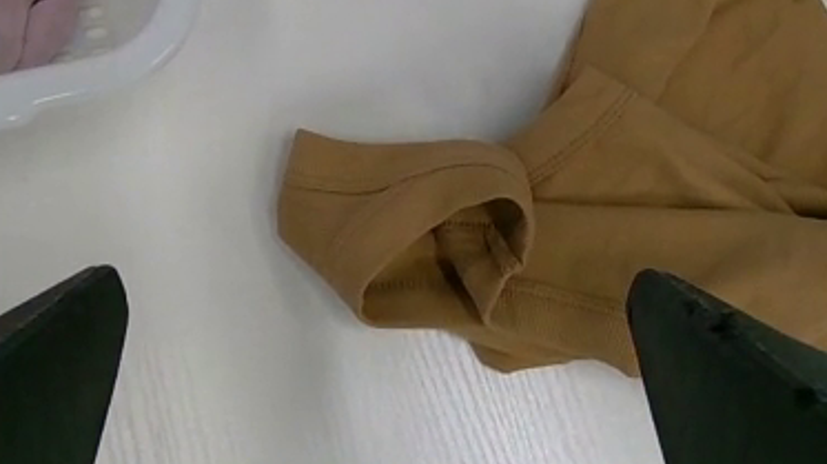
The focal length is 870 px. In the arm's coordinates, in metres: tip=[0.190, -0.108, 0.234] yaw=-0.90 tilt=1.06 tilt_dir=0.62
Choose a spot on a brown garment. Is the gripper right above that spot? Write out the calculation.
Brown garment: pixel (728, 198)
Where the gripper would land: (334, 326)
Offset right in the picture ≈ 0.160 m
Offset up in the picture ≈ 0.053 m
Picture right, in the arm's axes = (cos(yaw), sin(yaw)) = (cos(-0.90), sin(-0.90)) = (0.622, -0.783)
Picture up, in the arm's axes = (-sin(yaw), cos(yaw)) = (0.783, 0.622)
Move = offset right × picture right + offset up × picture up = 0.160 × (0.622, -0.783) + 0.053 × (0.783, 0.622) = (0.141, -0.092) m
New position = tip + move = (0.190, -0.108) + (0.141, -0.092) = (0.331, -0.200) m
Distance to move = √(0.141² + (-0.092)²) = 0.168 m
Lined up (within 0.02 m)? 0.168 ≥ 0.02, so no
